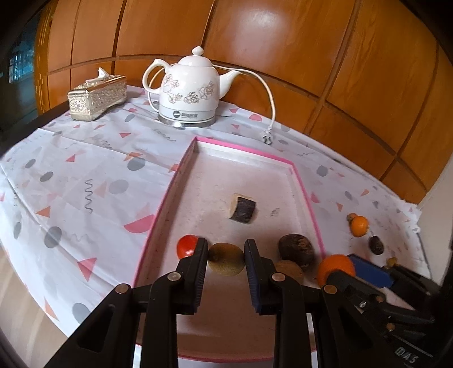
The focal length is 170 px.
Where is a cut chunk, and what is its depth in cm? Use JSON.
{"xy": [242, 211], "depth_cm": 19.3}
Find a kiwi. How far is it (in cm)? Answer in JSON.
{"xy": [226, 259], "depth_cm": 11.7}
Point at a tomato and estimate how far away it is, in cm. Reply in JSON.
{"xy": [187, 245], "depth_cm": 15.1}
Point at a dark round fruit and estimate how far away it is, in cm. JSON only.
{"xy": [296, 249], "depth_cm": 17.2}
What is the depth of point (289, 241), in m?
0.182
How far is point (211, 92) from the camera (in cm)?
33.7
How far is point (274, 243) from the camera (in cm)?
20.4
